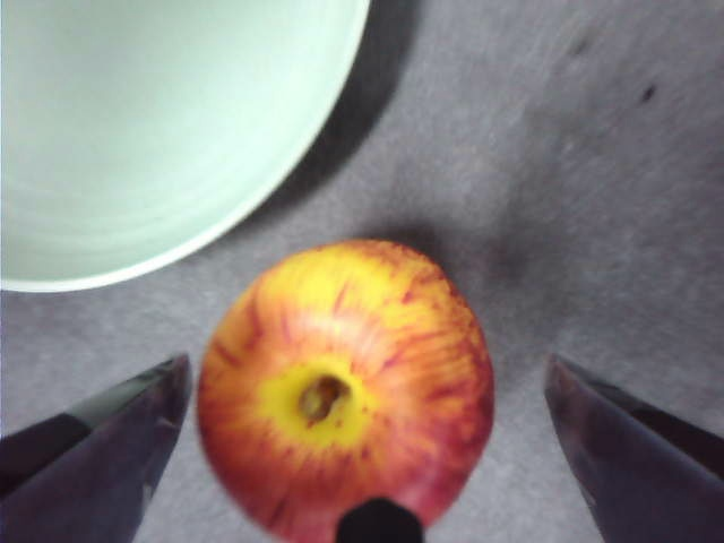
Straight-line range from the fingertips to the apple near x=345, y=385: 2.2 centimetres.
